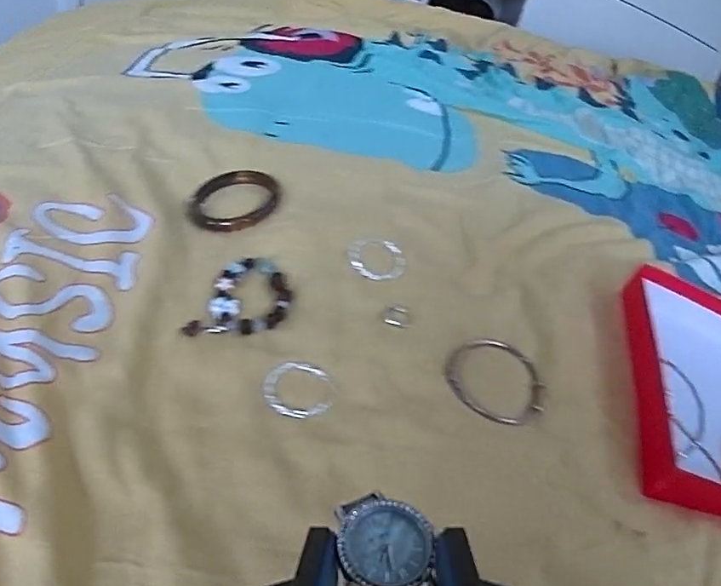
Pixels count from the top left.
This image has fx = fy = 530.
> The surface at 289,540 or the surface at 660,157: which one is farther away from the camera?
the surface at 660,157
> For this photo, is the surface at 194,54 or the surface at 110,432 closer to the camera?
the surface at 110,432
> Camera-to-surface at 185,537 range, in centimeters?
about 21.9 centimeters
> Let me know the depth of the surface at 374,156. Report lengths in centimeters.
about 51.6 centimeters
> How far away from the viewer does the surface at 140,131 sit, in centimeters?
about 49.2 centimeters
> how far the surface at 374,156 from the surface at 194,54
Report lengths in centimeters.
about 38.7 centimeters
